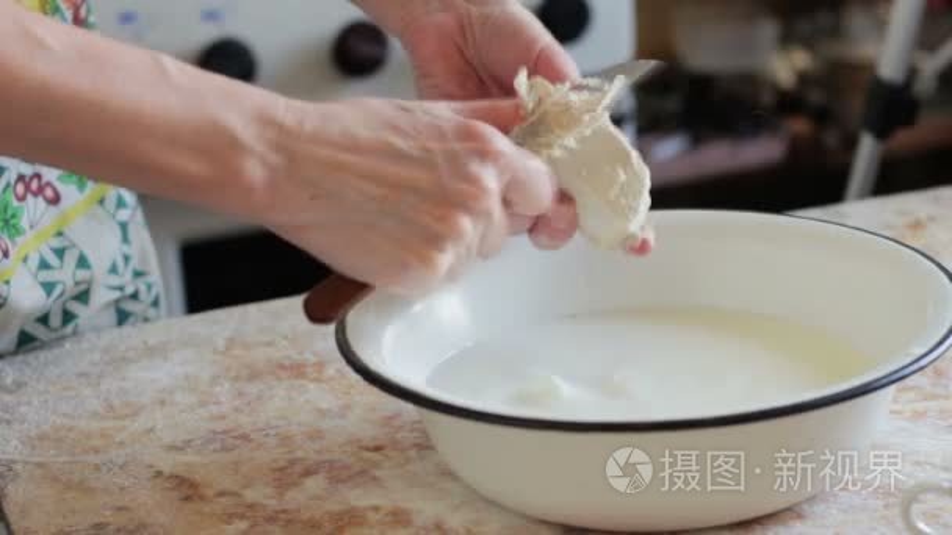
Operator: Measure longest side of the dough at x=587, y=155.
Robot: Approximately 10.0cm.
Operator: Compute the depth of the dough at x=587, y=155 in camera coordinates.
Robot: Approximately 90.4cm.
